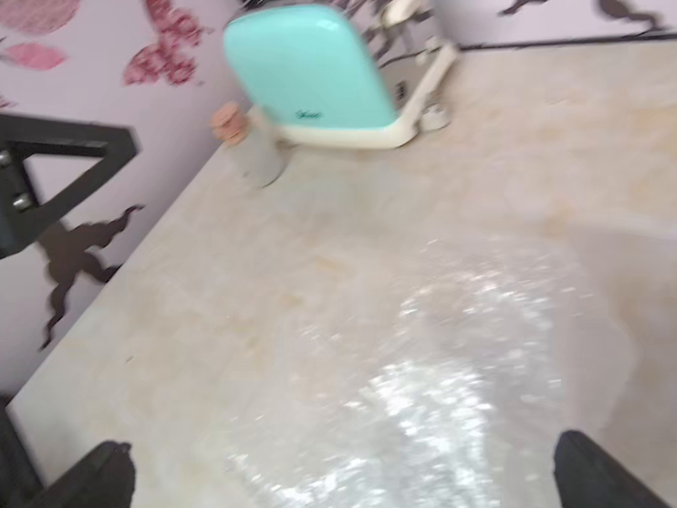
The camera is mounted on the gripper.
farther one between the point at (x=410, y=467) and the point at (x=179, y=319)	The point at (x=179, y=319)
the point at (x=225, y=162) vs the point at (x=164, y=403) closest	The point at (x=164, y=403)
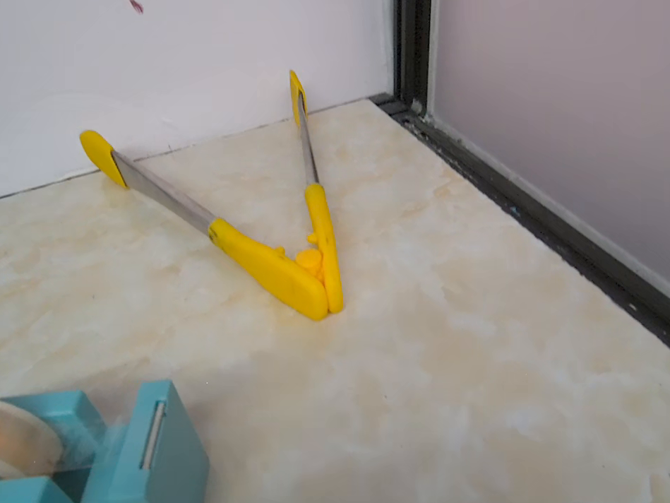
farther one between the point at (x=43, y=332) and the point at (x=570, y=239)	The point at (x=570, y=239)
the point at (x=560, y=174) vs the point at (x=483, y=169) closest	The point at (x=560, y=174)
